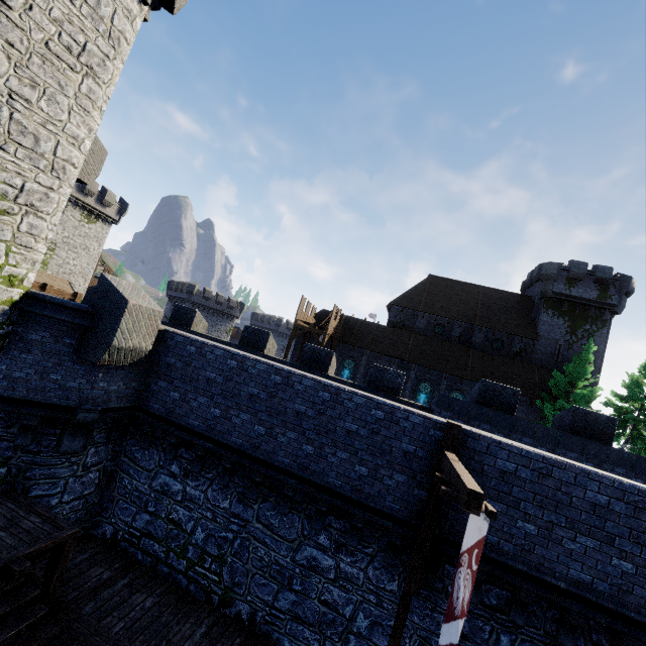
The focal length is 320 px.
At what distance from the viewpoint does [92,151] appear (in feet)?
45.7

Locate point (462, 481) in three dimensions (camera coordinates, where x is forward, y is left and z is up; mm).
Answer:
(5234, -2266, -2576)

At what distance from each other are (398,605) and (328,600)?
5.88 ft

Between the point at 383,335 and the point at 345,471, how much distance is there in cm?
2704

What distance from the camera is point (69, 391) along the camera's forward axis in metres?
8.45

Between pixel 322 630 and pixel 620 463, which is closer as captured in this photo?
pixel 322 630

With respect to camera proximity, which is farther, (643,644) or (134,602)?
(134,602)

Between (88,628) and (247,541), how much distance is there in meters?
3.82

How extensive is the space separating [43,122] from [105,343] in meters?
5.15

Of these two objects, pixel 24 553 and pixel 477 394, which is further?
pixel 477 394

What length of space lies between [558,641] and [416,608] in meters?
3.03

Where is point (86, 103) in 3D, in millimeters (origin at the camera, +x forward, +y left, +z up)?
(7879, 5774, 5355)

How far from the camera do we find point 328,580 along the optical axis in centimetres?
856

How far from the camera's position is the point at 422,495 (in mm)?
7973

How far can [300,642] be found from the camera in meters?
8.45

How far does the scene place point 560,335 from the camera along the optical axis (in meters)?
32.9

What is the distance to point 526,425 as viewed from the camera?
35.8ft

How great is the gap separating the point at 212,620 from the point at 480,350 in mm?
31641

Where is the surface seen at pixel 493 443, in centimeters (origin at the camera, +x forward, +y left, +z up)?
(786, -414, -293)

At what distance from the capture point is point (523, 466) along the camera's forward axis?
763 cm

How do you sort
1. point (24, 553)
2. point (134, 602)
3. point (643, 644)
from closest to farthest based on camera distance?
point (24, 553) → point (643, 644) → point (134, 602)

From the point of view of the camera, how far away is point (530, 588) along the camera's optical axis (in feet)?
23.7

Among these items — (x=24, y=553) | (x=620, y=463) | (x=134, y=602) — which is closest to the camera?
(x=24, y=553)
